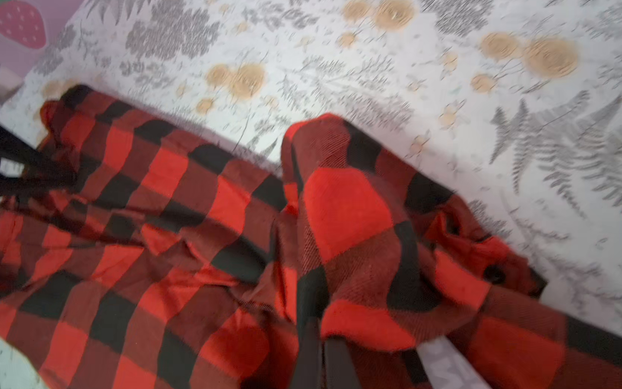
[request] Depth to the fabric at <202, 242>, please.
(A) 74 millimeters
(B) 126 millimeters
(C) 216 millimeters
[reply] C
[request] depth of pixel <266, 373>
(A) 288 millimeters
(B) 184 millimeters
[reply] B
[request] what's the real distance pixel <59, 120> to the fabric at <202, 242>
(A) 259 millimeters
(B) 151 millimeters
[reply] A
